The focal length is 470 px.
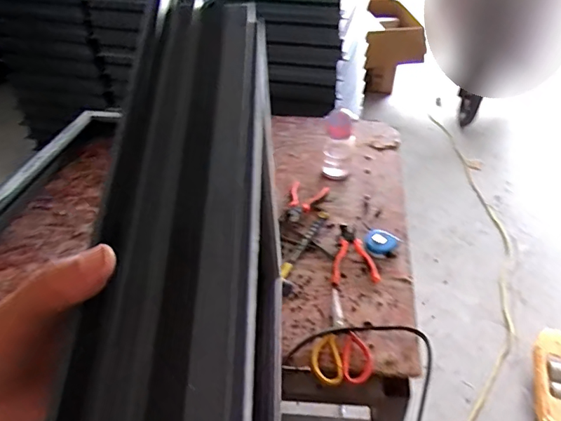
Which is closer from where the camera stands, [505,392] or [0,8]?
[505,392]

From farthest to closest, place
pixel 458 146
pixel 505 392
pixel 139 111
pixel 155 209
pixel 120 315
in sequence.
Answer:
pixel 458 146, pixel 505 392, pixel 139 111, pixel 155 209, pixel 120 315

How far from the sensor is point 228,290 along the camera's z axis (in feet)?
0.84

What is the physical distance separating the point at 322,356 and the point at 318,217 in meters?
0.38

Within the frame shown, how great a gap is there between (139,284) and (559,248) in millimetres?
2259

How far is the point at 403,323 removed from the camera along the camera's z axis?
893 mm

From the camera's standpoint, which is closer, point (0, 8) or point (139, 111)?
point (139, 111)

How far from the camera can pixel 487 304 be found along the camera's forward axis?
1.83m

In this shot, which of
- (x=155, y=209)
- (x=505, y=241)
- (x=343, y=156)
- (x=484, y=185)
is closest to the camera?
(x=155, y=209)

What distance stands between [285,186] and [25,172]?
2.117ft

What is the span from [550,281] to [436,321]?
0.55m

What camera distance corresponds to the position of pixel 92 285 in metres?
0.22

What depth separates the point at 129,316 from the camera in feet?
0.80

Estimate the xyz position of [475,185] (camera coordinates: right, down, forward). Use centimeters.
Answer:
(103.4, -13.2, 242.9)

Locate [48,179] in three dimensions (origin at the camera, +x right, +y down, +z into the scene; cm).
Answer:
(-59.8, -7.9, 123.9)

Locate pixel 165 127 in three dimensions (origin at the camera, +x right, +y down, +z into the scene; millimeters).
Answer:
(-75, -54, 309)

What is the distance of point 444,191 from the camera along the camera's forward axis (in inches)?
91.28

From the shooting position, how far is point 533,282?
6.350 feet

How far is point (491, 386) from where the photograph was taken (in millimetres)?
1604

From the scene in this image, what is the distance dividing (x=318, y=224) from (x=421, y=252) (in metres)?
1.11

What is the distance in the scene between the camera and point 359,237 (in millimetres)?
1074

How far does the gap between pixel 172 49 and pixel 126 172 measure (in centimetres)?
12.6

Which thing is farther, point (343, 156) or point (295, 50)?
point (295, 50)
